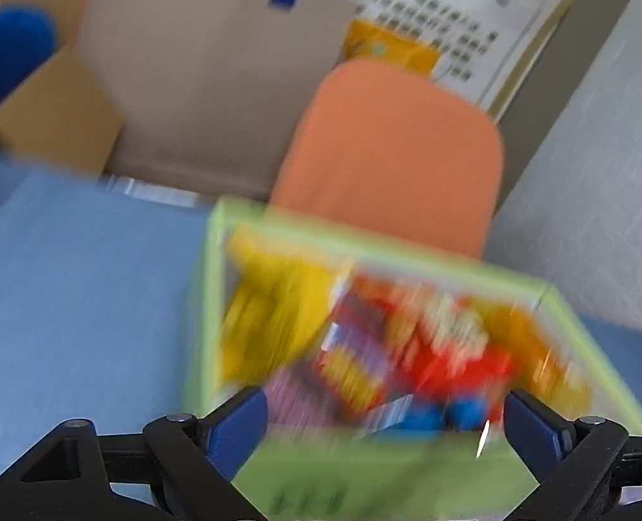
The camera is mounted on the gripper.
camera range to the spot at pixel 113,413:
9.3 inches
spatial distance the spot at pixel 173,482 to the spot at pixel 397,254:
10.3 inches
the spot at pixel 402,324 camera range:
10.3 inches
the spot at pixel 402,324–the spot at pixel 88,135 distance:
19.9 inches
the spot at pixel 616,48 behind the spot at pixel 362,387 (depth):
24.7 inches
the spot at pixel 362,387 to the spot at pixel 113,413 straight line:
5.5 inches
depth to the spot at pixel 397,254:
12.6 inches
